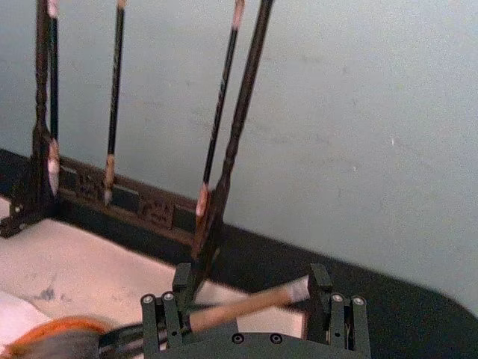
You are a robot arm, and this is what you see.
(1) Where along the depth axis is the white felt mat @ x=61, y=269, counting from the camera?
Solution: roughly 13.6 inches
